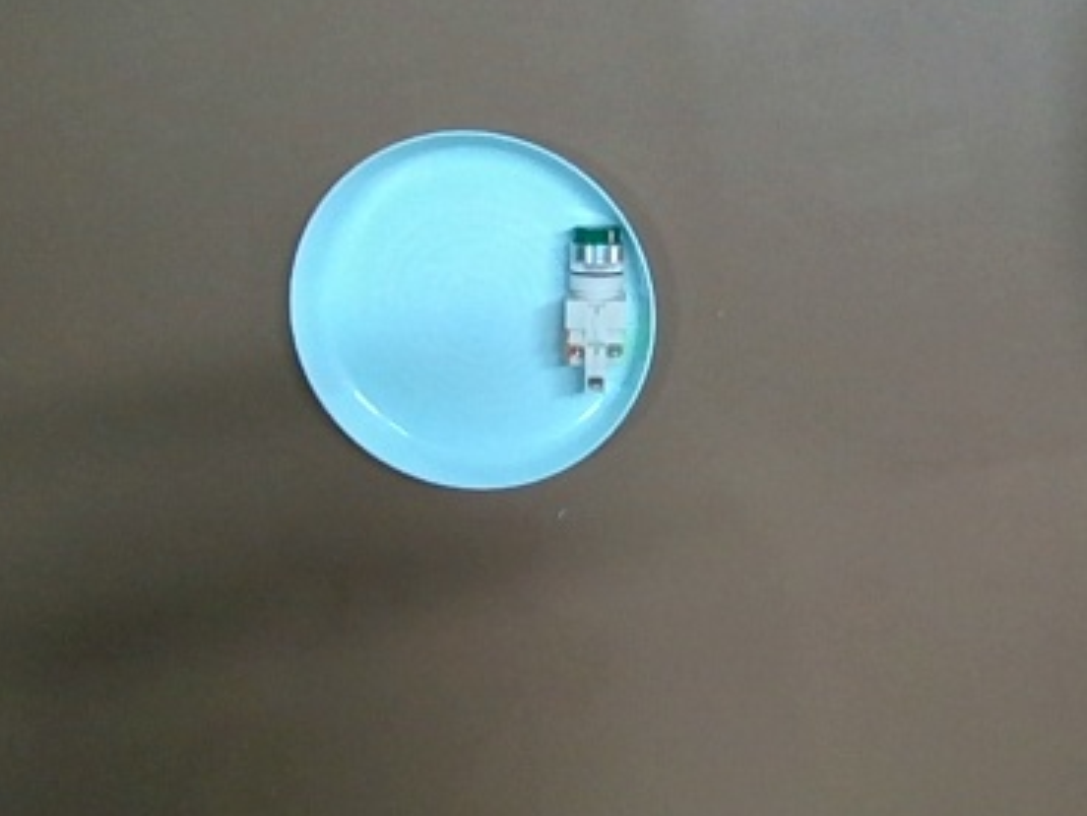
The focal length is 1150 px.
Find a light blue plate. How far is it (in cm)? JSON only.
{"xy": [432, 249], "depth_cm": 58.5}
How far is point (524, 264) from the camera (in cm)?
58.7
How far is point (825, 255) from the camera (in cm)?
59.0
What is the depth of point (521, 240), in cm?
58.4
